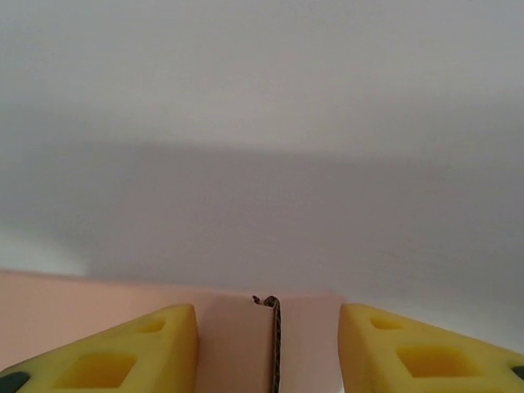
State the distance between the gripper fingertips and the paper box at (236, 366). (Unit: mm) about 11 millimeters
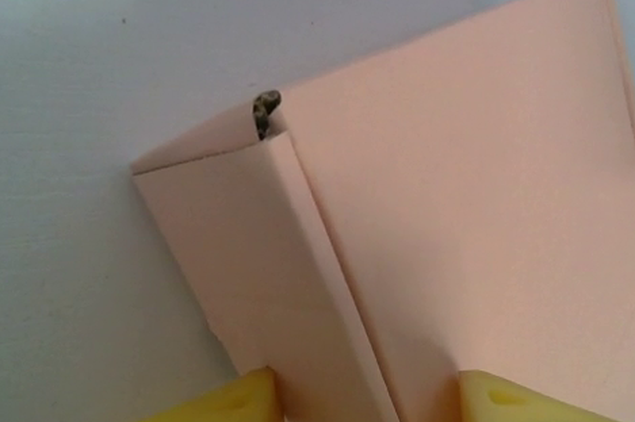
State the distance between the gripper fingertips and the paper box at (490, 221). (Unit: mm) about 43 millimeters
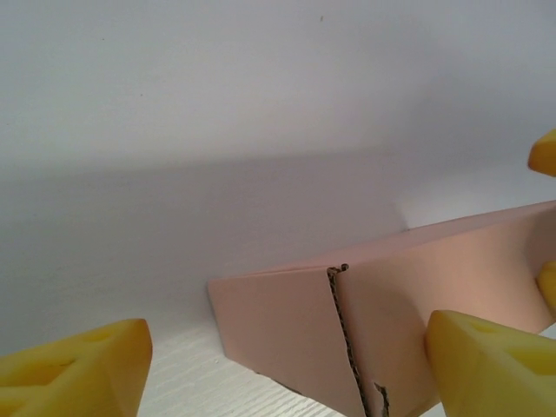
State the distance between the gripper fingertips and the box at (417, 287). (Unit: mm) about 40 millimeters
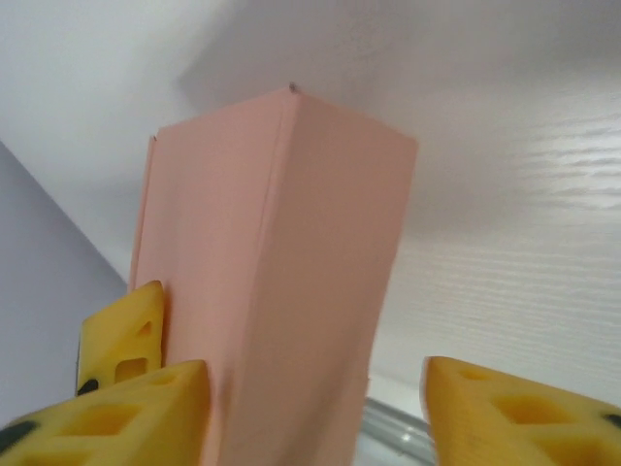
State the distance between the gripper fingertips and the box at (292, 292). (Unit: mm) about 23 millimeters
